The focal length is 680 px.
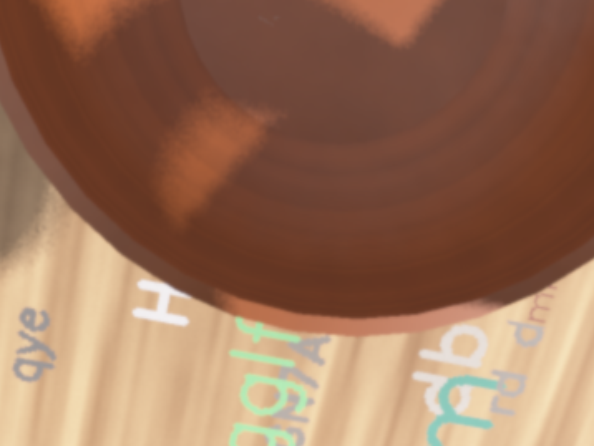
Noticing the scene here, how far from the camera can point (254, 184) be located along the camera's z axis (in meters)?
0.127

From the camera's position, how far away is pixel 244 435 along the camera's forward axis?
15.2 centimetres

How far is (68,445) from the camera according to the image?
150 millimetres

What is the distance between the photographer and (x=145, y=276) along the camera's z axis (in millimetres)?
142

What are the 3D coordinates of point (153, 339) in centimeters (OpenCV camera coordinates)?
(-3.1, 2.5, 14.6)

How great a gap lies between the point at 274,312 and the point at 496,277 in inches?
1.43

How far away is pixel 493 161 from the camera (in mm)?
127

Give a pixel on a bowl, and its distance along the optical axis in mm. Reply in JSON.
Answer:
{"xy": [365, 53], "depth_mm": 130}

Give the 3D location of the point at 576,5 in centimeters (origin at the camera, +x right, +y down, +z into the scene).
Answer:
(4.9, -3.8, 12.3)

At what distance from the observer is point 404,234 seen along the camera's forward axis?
0.125 meters

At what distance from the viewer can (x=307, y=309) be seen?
0.108 m

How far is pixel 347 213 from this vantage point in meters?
0.128
